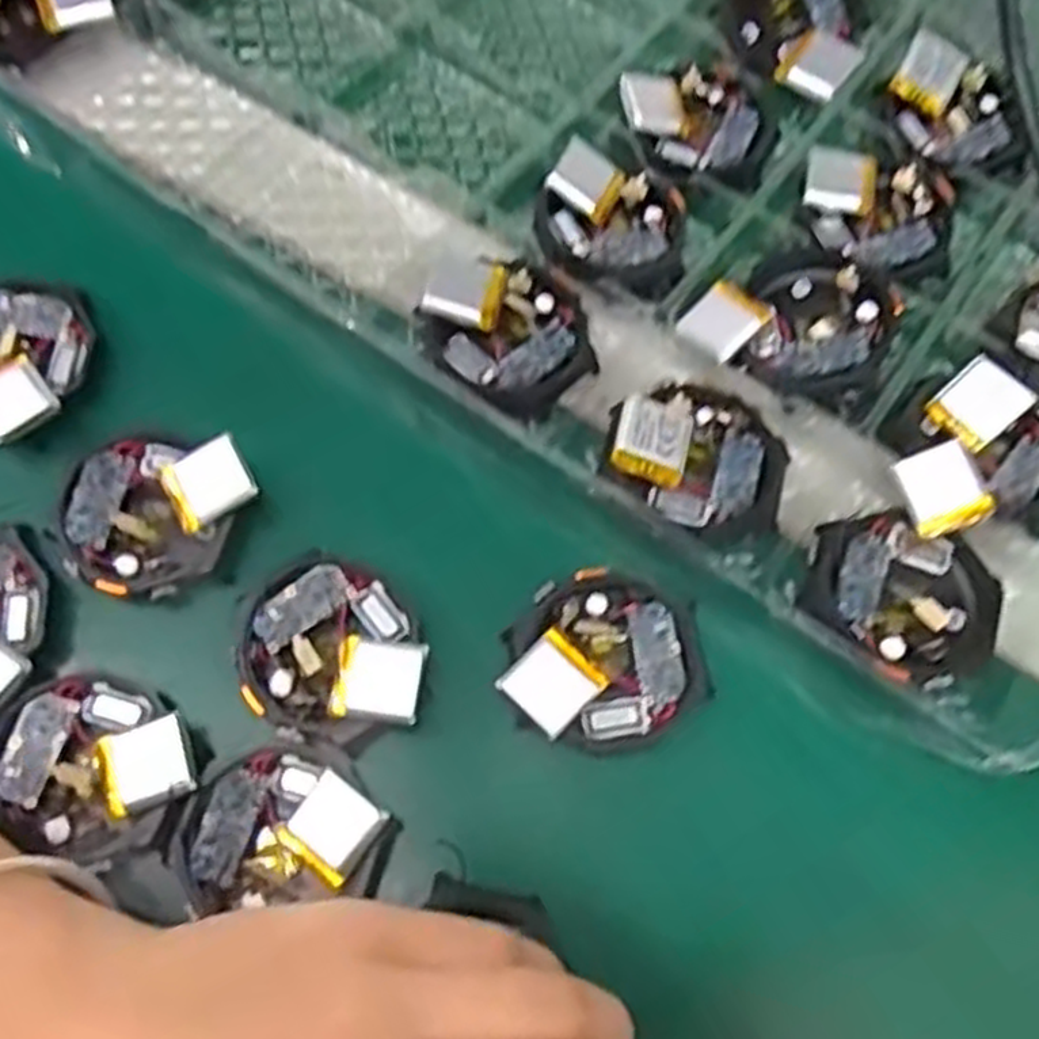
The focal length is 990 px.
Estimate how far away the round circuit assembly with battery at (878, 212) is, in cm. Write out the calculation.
Edge pixels: (801, 200), (949, 224)
Physical size ~ 5.0 cm
Apparent size = sqrt((949 - 801)**2 + (224 - 200)**2) = 150 px
Depth = focal length * physical size / apparent size = 990 * 5.0 / 150 = 33.0 cm
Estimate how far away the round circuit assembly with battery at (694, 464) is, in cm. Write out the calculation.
Edge pixels: (598, 466), (788, 464)
Physical size ~ 5.5 cm
Apparent size = sqrt((788 - 598)**2 + (466 - 464)**2) = 190 px
Depth = focal length * physical size / apparent size = 990 * 5.5 / 190 = 28.7 cm
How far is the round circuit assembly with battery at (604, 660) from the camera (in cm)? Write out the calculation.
Edge pixels: (495, 687), (713, 687)
Physical size ~ 6.0 cm
Apparent size = 713 - 495 = 218 px
Depth = focal length * physical size / apparent size = 990 * 6.0 / 218 = 27.2 cm
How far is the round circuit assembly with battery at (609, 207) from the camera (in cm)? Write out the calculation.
Edge pixels: (538, 192), (684, 269)
Physical size ~ 5.3 cm
Apparent size = sqrt((684 - 538)**2 + (269 - 192)**2) = 165 px
Depth = focal length * physical size / apparent size = 990 * 5.3 / 165 = 31.8 cm
